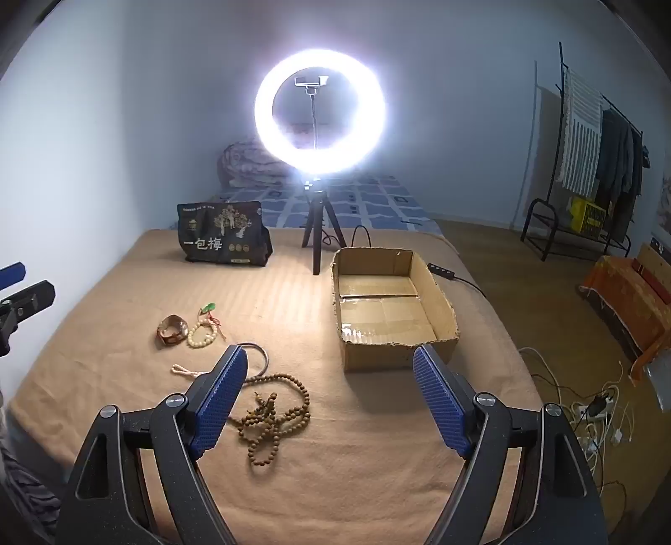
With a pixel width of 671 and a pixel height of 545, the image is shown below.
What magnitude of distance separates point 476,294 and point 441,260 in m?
0.150

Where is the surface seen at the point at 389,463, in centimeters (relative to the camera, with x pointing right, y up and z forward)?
(6.6, -20.8, 23.1)

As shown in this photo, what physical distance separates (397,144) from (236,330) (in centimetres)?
163.6

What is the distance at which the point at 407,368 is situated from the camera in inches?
13.62

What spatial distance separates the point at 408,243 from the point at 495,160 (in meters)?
1.540

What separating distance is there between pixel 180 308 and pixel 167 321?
5.3 centimetres

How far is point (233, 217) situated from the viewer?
533 millimetres

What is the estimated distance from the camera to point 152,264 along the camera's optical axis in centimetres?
56.9

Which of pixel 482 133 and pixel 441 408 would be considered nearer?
pixel 441 408

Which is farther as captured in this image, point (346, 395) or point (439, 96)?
point (439, 96)

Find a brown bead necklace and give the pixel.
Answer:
[275, 417]

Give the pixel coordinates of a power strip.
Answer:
(589, 414)

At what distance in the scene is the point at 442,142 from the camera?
1501mm

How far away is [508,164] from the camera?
1503 millimetres

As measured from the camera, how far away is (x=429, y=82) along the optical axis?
1.267 metres

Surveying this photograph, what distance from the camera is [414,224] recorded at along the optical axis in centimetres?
84.0

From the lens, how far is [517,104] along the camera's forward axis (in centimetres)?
121.2

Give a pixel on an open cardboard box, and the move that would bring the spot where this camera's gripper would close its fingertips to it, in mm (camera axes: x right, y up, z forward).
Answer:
(392, 306), offset (111, -14, 326)

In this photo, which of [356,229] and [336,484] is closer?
[336,484]

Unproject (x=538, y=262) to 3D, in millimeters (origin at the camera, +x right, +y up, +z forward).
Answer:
(1401, 111, 1323)
